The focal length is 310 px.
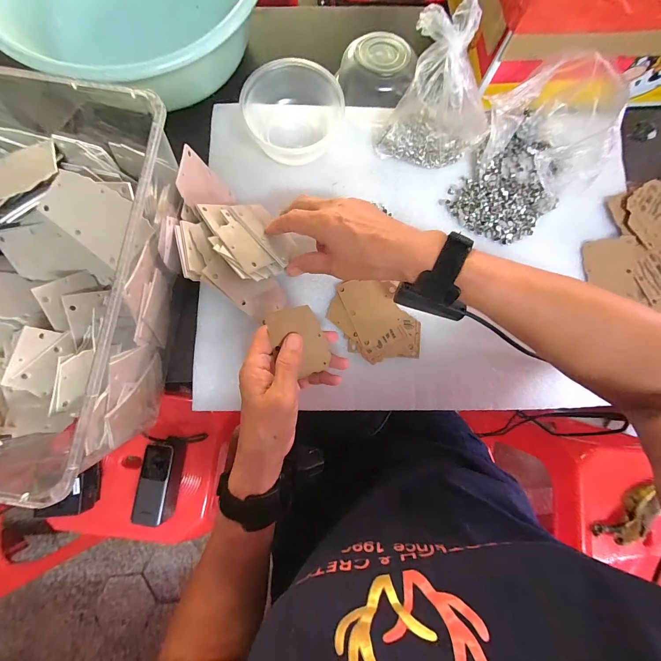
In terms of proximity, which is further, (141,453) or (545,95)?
(141,453)

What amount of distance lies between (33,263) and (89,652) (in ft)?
4.267

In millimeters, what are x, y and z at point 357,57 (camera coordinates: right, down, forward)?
(31, -319, 367)

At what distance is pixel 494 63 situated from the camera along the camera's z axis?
0.347 meters

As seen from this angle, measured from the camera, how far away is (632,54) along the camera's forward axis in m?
0.356

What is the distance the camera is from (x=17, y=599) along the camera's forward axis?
3.175 ft

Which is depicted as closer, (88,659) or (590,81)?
(590,81)

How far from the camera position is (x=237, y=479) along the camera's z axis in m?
0.277

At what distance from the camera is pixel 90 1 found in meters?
0.380

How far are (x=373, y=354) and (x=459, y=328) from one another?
10.0 cm

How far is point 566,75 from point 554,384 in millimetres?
336

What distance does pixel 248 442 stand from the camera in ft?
0.882

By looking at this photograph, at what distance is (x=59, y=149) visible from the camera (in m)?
0.296

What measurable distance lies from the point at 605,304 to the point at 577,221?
22.2cm

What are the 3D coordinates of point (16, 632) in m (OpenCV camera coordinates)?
(-0.968, 0.930, 0.965)

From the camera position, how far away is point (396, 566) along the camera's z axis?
0.723ft

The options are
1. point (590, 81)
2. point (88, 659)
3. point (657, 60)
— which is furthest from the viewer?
point (88, 659)

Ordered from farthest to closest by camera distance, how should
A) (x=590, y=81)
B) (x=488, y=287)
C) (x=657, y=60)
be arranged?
(x=657, y=60)
(x=590, y=81)
(x=488, y=287)

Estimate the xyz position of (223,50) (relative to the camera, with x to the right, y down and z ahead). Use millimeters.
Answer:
(-125, -325, 364)

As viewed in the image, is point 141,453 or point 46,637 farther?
point 46,637

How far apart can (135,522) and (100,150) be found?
570mm

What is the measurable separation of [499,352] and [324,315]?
0.659 ft

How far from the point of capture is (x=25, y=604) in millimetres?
971
